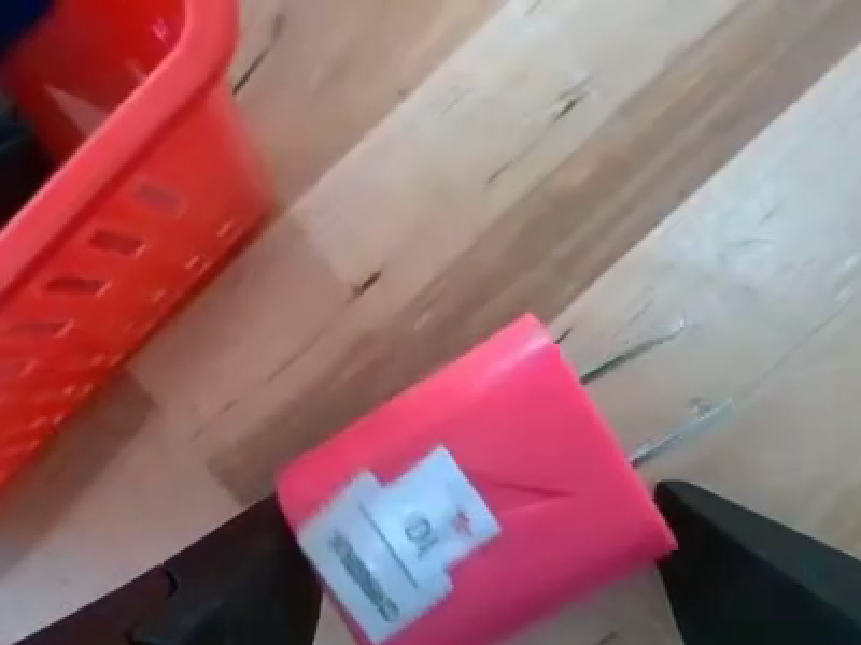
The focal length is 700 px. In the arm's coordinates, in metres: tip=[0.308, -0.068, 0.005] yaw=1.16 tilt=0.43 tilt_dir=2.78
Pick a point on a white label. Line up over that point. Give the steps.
White label: at (466, 506)
Going straight down, the gripper lands at: (491, 513)
Gap right in the image ≈ -0.005 m
Gap up in the image ≈ 0.004 m
Image right, in the arm's axes = (cos(yaw), sin(yaw)) = (cos(1.16), sin(1.16)) = (0.399, 0.917)
Image up, in the arm's axes = (-sin(yaw), cos(yaw)) = (-0.917, 0.399)
Move = gap right · image right + gap up · image up = -0.005 · (0.399, 0.917) + 0.004 · (-0.917, 0.399) = (-0.006, -0.003) m
Target = tip + move = (0.308, -0.068) + (-0.006, -0.003) = (0.302, -0.071) m
Distance to move = √((-0.006)² + (-0.003)²) = 0.007 m
Already lined up (within 0.02 m)? 0.007 < 0.02, so yes
